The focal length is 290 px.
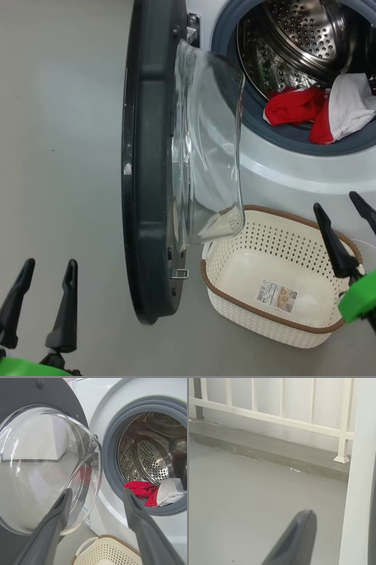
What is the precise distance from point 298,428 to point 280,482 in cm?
33.2

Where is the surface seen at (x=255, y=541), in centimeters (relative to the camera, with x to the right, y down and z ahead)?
(-9.1, 24.8, 107.1)

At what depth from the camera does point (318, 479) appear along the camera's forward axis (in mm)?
1564

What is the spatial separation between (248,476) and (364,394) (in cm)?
112.7

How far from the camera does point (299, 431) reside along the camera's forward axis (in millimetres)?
1761

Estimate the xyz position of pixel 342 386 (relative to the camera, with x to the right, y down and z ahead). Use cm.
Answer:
(29.9, -43.1, 147.6)

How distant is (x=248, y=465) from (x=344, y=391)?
2.246ft

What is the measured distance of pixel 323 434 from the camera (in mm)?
1678

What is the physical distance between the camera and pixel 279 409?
1.717 metres

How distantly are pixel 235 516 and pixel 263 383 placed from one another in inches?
32.38

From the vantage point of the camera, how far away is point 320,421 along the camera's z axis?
1605 mm

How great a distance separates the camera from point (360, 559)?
66.5cm

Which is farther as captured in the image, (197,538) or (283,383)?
(283,383)

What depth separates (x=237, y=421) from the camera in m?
1.982

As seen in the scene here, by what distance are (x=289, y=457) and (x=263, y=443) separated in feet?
0.769

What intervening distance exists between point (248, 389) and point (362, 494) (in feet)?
4.363

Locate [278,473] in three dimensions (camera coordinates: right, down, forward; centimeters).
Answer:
(-1.7, 1.6, 164.3)

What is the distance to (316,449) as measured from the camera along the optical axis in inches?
68.15

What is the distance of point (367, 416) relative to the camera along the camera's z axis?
0.556 metres

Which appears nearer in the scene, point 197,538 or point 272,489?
point 197,538
